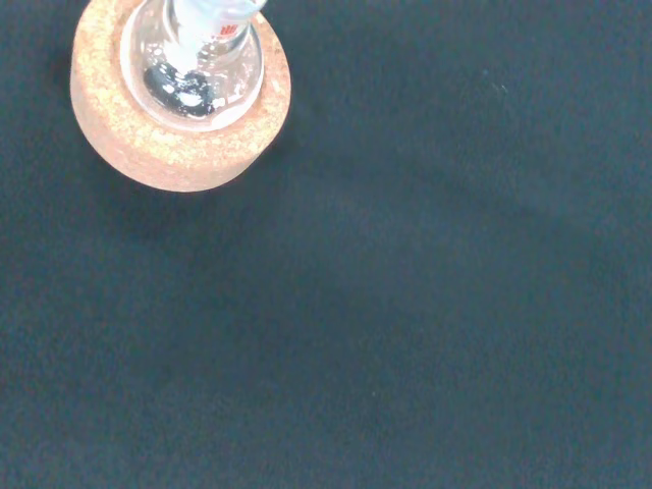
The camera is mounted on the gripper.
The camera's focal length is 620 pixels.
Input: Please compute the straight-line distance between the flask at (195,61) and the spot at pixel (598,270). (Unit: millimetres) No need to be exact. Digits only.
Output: 237
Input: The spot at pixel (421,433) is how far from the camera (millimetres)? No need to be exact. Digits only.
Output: 270
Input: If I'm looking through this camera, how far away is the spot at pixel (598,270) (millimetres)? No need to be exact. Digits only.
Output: 333
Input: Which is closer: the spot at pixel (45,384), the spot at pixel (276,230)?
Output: spot at pixel (45,384)
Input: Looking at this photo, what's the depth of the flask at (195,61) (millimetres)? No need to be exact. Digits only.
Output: 208
